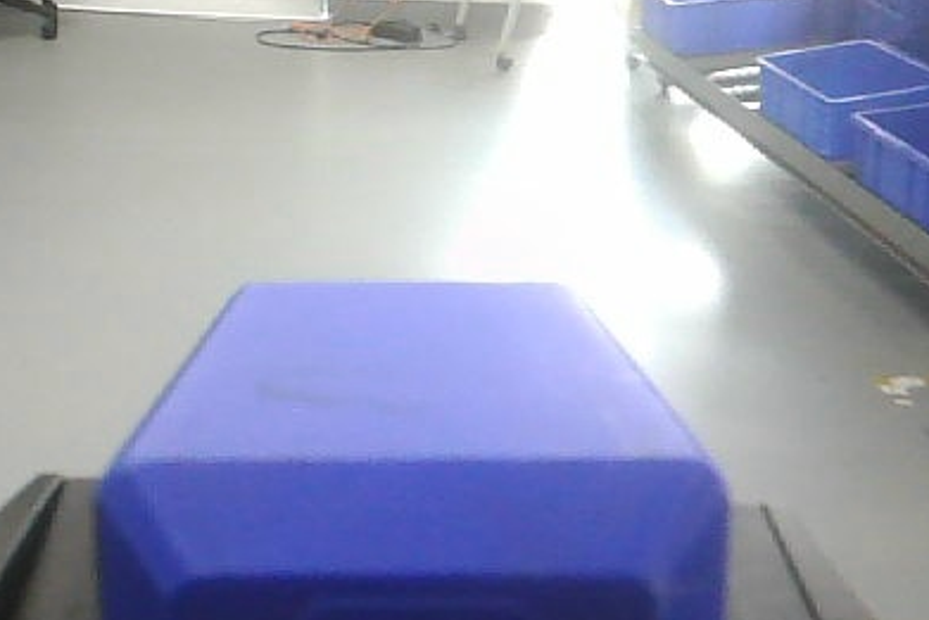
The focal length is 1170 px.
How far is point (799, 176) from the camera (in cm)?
278.0
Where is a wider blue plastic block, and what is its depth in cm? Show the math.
Pixel: (414, 530)
Edges: (105, 611), (721, 611)
Apparent size = 721 - 105 = 616 px
True size ≈ 4.2 cm
Distance from the camera = focal length × true size / apparent size = 1170 × 4.2 / 616 = 8.0 cm
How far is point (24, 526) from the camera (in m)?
0.10
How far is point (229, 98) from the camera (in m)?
3.50
